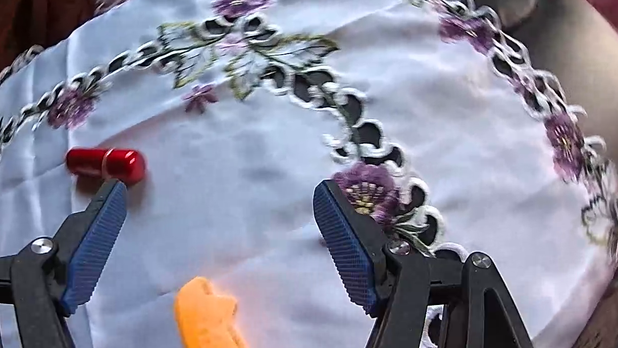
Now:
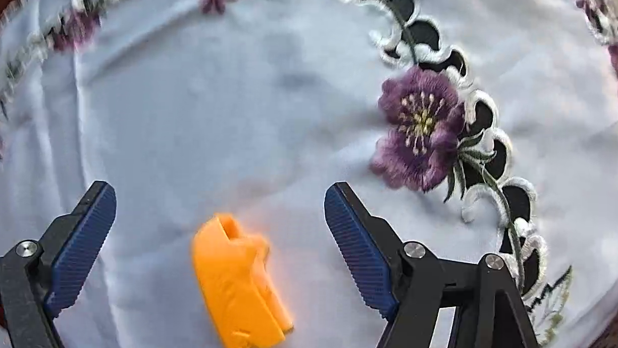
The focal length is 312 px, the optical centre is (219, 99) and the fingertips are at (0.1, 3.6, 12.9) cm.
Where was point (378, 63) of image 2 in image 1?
[329, 160]
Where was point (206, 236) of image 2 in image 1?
[186, 292]
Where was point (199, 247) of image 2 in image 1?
[180, 300]
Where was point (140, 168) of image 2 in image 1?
[128, 237]
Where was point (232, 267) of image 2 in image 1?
[208, 317]
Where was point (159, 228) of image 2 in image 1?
[143, 288]
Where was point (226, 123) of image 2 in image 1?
[203, 205]
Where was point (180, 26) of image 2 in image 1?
[166, 120]
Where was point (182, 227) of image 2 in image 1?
[163, 288]
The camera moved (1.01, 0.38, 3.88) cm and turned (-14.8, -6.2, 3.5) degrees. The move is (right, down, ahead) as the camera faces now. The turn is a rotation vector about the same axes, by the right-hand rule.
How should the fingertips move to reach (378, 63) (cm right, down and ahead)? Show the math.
Same point in image 1: (329, 160)
Lens distortion: too large to triangulate
Depth by eye ≈ 14.4 cm
Right of the camera ≈ 8.2 cm
Down from the camera ≈ -1.8 cm
Offset = (right, down, depth) - fingertips = (8.2, -1.8, 14.4) - (0.1, 3.6, 12.9) = (8.1, -5.4, 1.5) cm
Is that point where the fingertips would close? no
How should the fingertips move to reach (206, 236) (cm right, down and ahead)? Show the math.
Same point in image 1: (186, 292)
Lens distortion: too large to triangulate
Depth by eye ≈ 12.6 cm
Right of the camera ≈ -0.6 cm
Down from the camera ≈ 6.0 cm
Offset = (right, down, depth) - fingertips = (-0.6, 6.0, 12.6) - (0.1, 3.6, 12.9) = (-0.7, 2.4, -0.3) cm
Is that point where the fingertips would close? no
